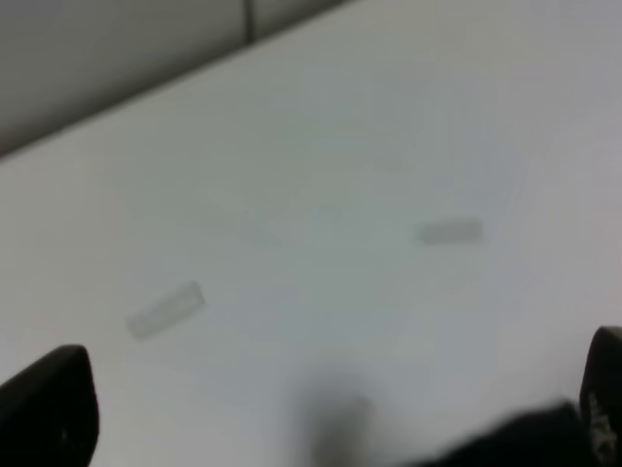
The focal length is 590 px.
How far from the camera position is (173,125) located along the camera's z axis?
1.156ft

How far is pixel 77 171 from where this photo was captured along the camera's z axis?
33.4cm

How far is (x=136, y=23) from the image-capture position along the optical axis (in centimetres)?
36.1

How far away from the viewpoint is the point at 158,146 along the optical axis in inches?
13.52

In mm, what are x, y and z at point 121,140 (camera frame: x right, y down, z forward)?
(-109, -52, 346)

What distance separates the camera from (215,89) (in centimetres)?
37.0

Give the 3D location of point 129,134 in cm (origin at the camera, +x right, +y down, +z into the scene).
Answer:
(-10.6, -5.6, 34.9)

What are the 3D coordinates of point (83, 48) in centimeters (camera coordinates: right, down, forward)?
(-13.2, -10.6, 34.9)

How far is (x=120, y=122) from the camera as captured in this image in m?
0.355

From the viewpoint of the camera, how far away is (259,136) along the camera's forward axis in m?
0.345

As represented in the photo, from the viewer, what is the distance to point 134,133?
350 mm

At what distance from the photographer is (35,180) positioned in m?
0.330
